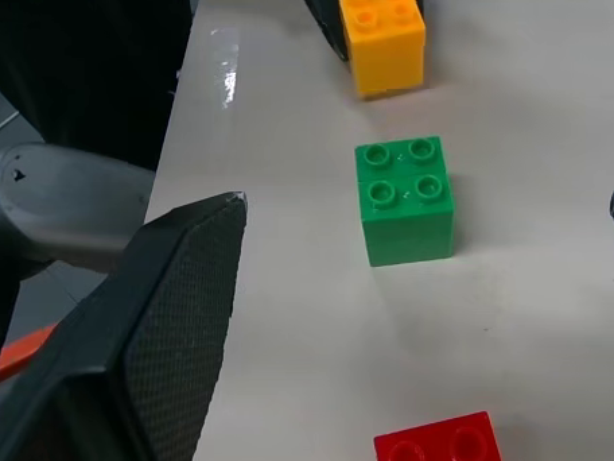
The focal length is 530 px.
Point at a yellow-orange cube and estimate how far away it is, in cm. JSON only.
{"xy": [384, 26], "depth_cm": 21.0}
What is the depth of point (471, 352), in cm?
17.5
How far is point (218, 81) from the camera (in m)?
0.25
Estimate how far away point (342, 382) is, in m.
0.17
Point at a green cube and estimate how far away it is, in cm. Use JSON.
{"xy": [403, 179], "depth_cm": 17.5}
